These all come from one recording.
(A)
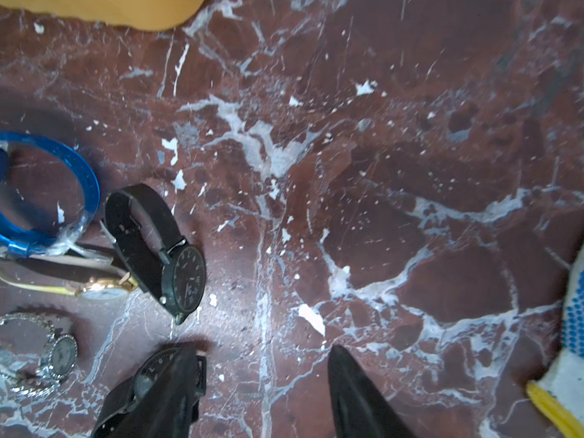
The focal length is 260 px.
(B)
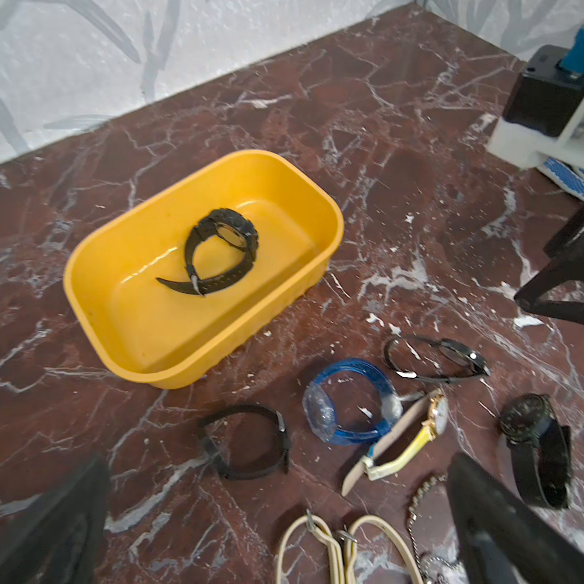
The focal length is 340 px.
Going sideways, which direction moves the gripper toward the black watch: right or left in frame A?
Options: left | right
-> left
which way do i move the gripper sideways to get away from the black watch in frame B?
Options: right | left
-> left
